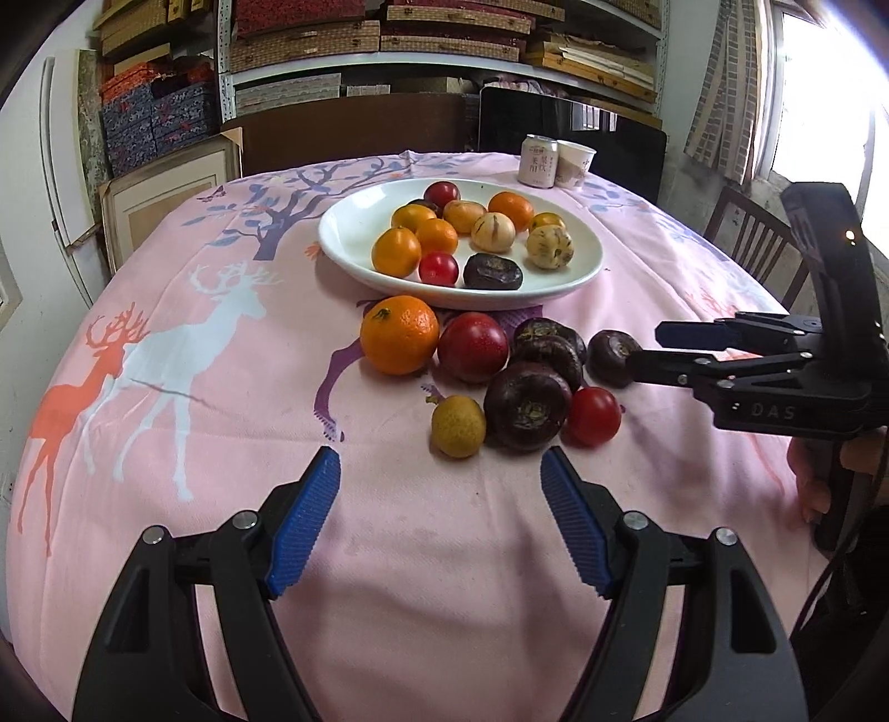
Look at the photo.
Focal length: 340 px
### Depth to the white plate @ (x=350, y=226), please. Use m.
0.301 m

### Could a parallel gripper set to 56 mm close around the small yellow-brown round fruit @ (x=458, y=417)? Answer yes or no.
yes

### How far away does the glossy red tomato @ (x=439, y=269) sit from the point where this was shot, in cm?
23.1 cm

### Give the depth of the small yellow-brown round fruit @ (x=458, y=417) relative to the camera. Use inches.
5.9 in

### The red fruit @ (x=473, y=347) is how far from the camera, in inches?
7.0 in

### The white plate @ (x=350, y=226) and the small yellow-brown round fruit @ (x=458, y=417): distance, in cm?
23.6 cm

